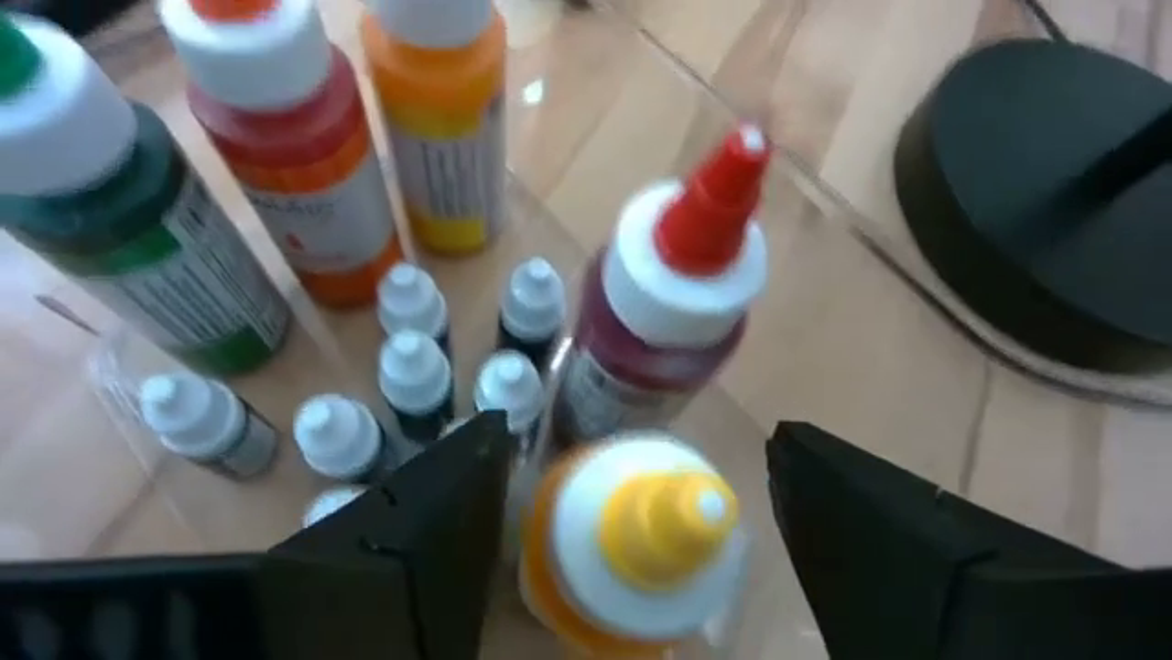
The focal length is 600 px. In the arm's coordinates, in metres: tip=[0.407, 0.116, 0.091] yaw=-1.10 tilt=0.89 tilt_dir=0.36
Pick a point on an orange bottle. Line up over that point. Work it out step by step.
Orange bottle: pixel (440, 120)
Spot straight below the gripper: (591, 531)
Gap right in the image ≈ -0.049 m
Gap up in the image ≈ 0.083 m
Image right, in the arm's axes = (cos(yaw), sin(yaw)) = (cos(-1.10), sin(-1.10)) = (0.454, -0.891)
Image up, in the arm's axes = (-sin(yaw), cos(yaw)) = (0.891, 0.454)
Move = gap right * image right + gap up * image up = -0.049 * (0.454, -0.891) + 0.083 * (0.891, 0.454) = (0.052, 0.081) m
Goal = tip + move = (0.407, 0.116) + (0.052, 0.081) = (0.459, 0.197) m
Distance to move = sqrt(0.052^2 + 0.081^2) = 0.096 m
Lined up before the move (within 0.02 m)? 0.096 >= 0.02, so no
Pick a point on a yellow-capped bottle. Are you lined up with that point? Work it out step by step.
Yellow-capped bottle: pixel (630, 538)
Spot straight below the gripper: (591, 531)
Gap right in the image ≈ -0.008 m (measured parallel to the ground, though from here the point appears right of the landing spot)
Gap up in the image ≈ -0.023 m
Image right, in the arm's axes = (cos(yaw), sin(yaw)) = (cos(-1.10), sin(-1.10)) = (0.454, -0.891)
Image up, in the arm's axes = (-sin(yaw), cos(yaw)) = (0.891, 0.454)
Move = gap right * image right + gap up * image up = -0.008 * (0.454, -0.891) + (-0.023) * (0.891, 0.454) = (-0.024, -0.003) m
Goal = tip + move = (0.407, 0.116) + (-0.024, -0.003) = (0.383, 0.113) m
Distance to move = sqrt((-0.024)^2 + (-0.003)^2) = 0.024 m
Lined up (within 0.02 m)? 0.024 >= 0.02, so no
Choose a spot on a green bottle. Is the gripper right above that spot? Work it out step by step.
Green bottle: pixel (110, 209)
Spot straight below the gripper: (591, 531)
Gap right in the image ≈ -0.104 m
Gap up in the image ≈ 0.038 m
Image right, in the arm's axes = (cos(yaw), sin(yaw)) = (cos(-1.10), sin(-1.10)) = (0.454, -0.891)
Image up, in the arm's axes = (-sin(yaw), cos(yaw)) = (0.891, 0.454)
Move = gap right * image right + gap up * image up = -0.104 * (0.454, -0.891) + 0.038 * (0.891, 0.454) = (-0.013, 0.110) m
Goal = tip + move = (0.407, 0.116) + (-0.013, 0.110) = (0.394, 0.226) m
Distance to move = sqrt((-0.013)^2 + 0.110^2) = 0.111 m
Lined up (within 0.02 m)? 0.111 >= 0.02, so no
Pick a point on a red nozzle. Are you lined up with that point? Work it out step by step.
Red nozzle: pixel (704, 224)
Spot straight below the gripper: (591, 531)
Gap right in the image ≈ 0.002 m
Gap up in the image ≈ 0.021 m
Image right, in the arm's axes = (cos(yaw), sin(yaw)) = (cos(-1.10), sin(-1.10)) = (0.454, -0.891)
Image up, in the arm's axes = (-sin(yaw), cos(yaw)) = (0.891, 0.454)
Move = gap right * image right + gap up * image up = 0.002 * (0.454, -0.891) + 0.021 * (0.891, 0.454) = (0.020, 0.008) m
Goal = tip + move = (0.407, 0.116) + (0.020, 0.008) = (0.427, 0.124) m
Distance to move = sqrt(0.020^2 + 0.008^2) = 0.022 m
Lined up (within 0.02 m)? 0.022 >= 0.02, so no
